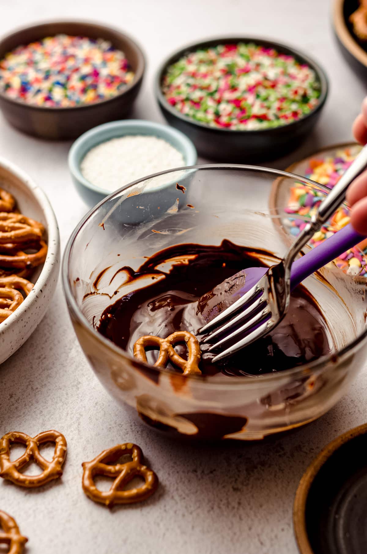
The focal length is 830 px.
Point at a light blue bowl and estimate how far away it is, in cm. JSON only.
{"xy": [117, 132], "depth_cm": 65.2}
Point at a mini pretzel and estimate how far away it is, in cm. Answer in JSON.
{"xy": [119, 476], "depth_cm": 47.4}
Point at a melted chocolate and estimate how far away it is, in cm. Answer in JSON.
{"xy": [188, 312], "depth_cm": 51.5}
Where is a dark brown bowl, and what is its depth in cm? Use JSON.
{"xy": [242, 139], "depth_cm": 63.1}
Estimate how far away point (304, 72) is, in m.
0.71
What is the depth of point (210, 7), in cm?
85.3
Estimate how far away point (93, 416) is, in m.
0.51
